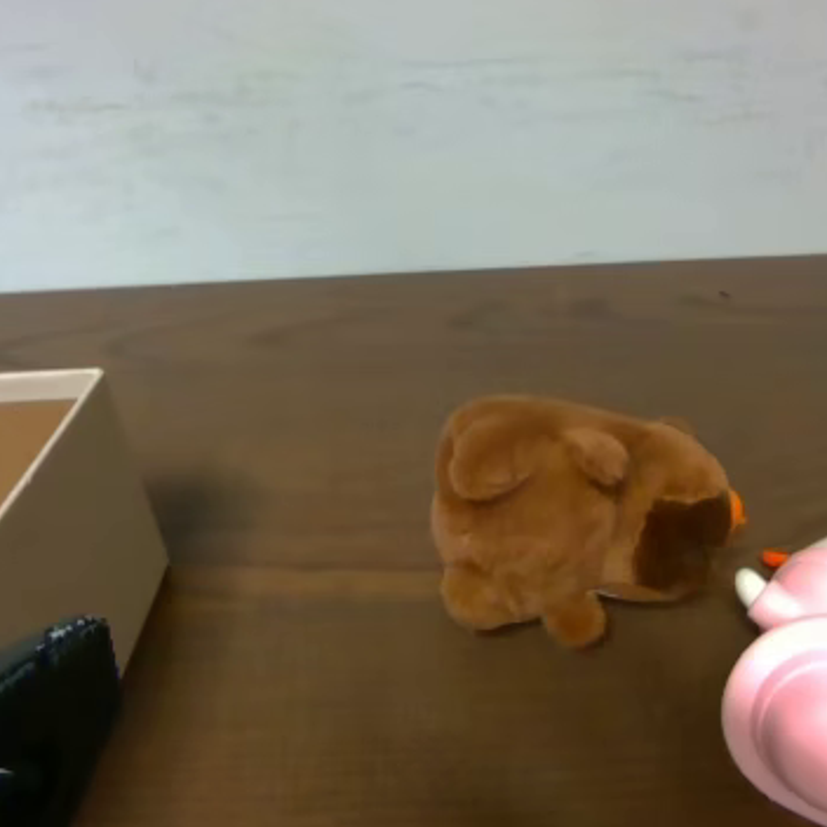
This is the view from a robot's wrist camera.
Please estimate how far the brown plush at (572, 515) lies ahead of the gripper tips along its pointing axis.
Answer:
~16 cm
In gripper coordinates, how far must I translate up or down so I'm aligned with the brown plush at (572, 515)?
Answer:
down: 8 cm
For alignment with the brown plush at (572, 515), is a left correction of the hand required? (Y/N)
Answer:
N
